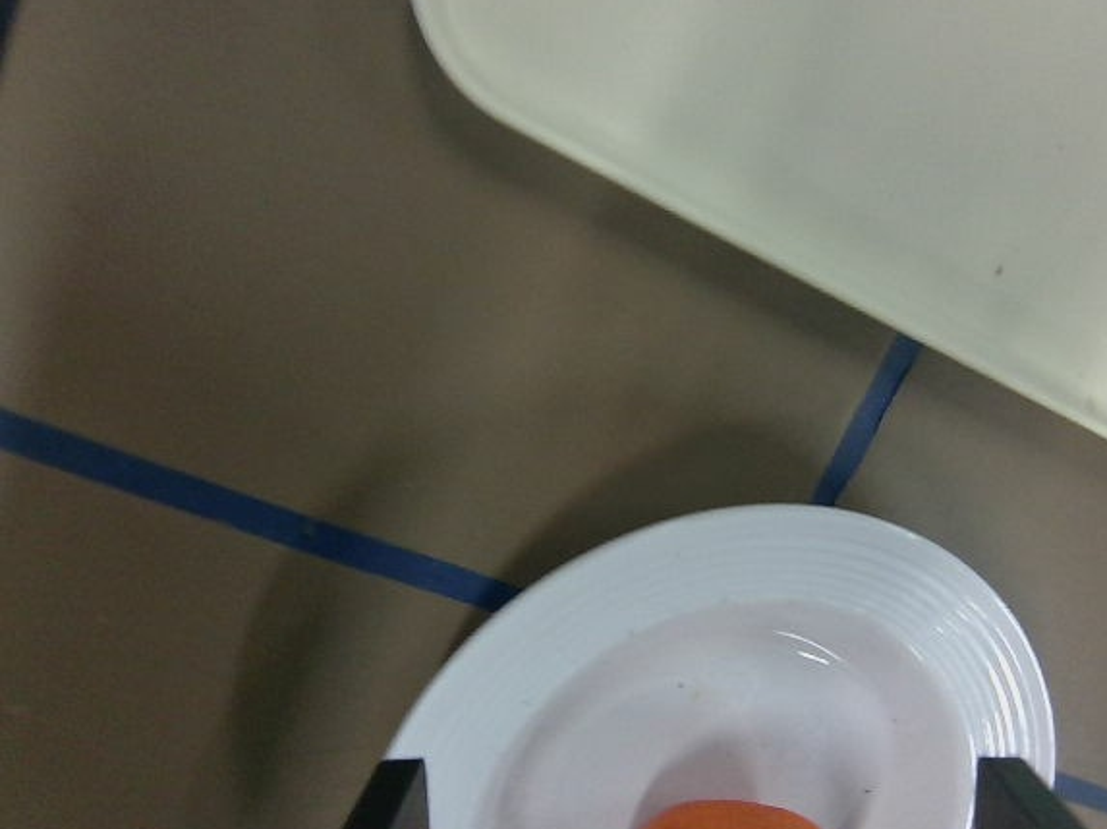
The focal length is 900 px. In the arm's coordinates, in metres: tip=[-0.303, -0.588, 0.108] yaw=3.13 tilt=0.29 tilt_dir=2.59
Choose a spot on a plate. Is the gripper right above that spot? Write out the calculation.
Plate: pixel (796, 657)
Where the gripper would land: (601, 610)
Offset right in the image ~ 0.064 m
Offset up in the image ~ -0.032 m
Image right, in the arm's axes = (cos(yaw), sin(yaw)) = (cos(3.13), sin(3.13)) = (-1.000, 0.012)
Image up, in the arm's axes = (-sin(yaw), cos(yaw)) = (-0.012, -1.000)
Move = offset right * image right + offset up * image up = 0.064 * (-1.000, 0.012) + (-0.032) * (-0.012, -1.000) = (-0.064, 0.033) m
Target = tip + move = (-0.303, -0.588) + (-0.064, 0.033) = (-0.367, -0.555) m
Length of the move = sqrt((-0.064)**2 + 0.033**2) = 0.072 m
Lined up (within 0.02 m)? 0.072 >= 0.02, so no
